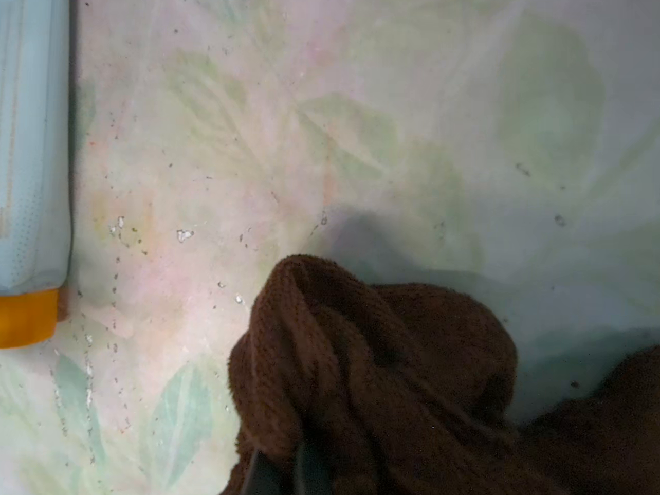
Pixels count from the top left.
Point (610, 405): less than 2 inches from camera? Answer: Nope.
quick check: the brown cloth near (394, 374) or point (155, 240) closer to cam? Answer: The brown cloth near (394, 374).
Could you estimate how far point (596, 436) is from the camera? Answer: 4.1 inches.
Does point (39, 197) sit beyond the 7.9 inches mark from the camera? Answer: Nope.
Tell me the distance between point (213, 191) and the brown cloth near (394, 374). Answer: 3.4 inches.
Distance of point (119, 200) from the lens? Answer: 5.2 inches.
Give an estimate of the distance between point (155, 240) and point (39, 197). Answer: 1.9 inches.
